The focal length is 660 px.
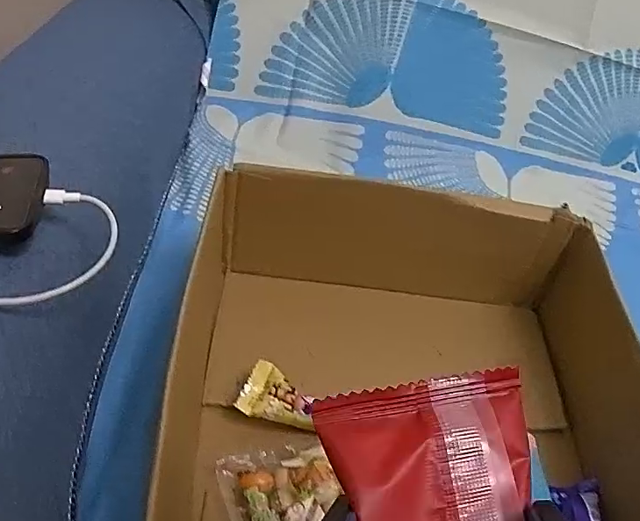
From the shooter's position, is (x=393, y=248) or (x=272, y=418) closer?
(x=272, y=418)

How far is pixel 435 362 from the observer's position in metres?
0.489

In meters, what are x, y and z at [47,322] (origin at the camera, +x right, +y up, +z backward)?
(-0.158, -0.030, -0.351)

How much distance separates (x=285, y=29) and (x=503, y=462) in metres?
0.624

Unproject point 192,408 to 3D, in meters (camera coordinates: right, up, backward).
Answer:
(-0.081, -0.089, -0.392)

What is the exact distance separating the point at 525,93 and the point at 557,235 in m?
0.269

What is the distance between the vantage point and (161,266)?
1.838 feet

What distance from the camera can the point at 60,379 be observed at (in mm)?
355

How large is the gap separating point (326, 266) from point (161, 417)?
9.69 inches

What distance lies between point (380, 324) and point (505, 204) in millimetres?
135

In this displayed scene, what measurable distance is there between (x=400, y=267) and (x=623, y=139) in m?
0.378

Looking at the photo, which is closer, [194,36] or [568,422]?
[568,422]

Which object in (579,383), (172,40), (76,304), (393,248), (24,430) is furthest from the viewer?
(172,40)

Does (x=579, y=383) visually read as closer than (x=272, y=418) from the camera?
No

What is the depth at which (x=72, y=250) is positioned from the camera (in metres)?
0.374

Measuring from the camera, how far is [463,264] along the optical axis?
0.518 m

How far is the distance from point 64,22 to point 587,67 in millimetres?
565

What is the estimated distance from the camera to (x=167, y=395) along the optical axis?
0.314 metres

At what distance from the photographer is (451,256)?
51.3 cm

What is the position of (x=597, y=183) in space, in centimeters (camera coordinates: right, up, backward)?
(32.0, 9.8, -71.4)

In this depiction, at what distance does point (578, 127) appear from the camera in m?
0.705

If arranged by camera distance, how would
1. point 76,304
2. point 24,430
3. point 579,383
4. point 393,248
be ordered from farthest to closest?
1. point 393,248
2. point 579,383
3. point 76,304
4. point 24,430

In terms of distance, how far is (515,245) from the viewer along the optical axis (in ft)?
1.643
